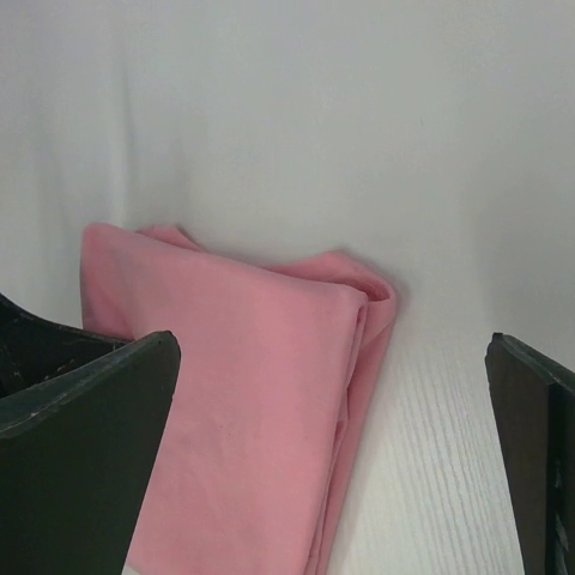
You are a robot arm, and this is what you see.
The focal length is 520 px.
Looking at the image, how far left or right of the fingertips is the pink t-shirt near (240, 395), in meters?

Estimate: 0.057 meters to the left.

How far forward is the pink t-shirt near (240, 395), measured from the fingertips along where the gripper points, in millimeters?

I'd say 62 millimeters.

